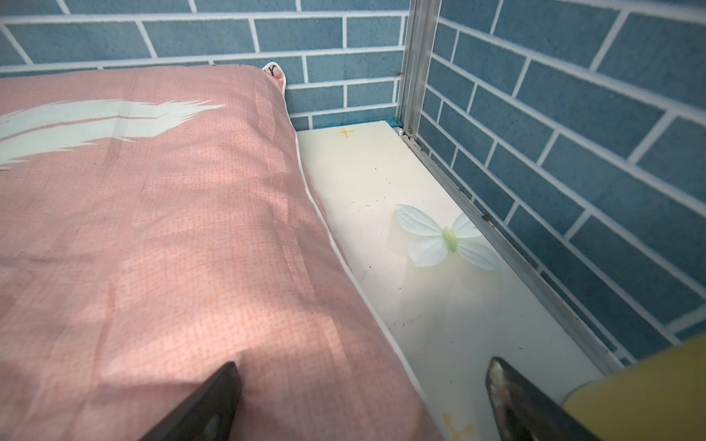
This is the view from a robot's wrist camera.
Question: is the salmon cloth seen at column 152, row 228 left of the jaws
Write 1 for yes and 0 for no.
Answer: 1

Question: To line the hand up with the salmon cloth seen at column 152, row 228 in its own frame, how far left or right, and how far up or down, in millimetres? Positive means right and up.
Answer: [-111, 26]

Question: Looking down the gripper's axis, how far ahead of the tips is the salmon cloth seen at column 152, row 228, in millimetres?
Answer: 56

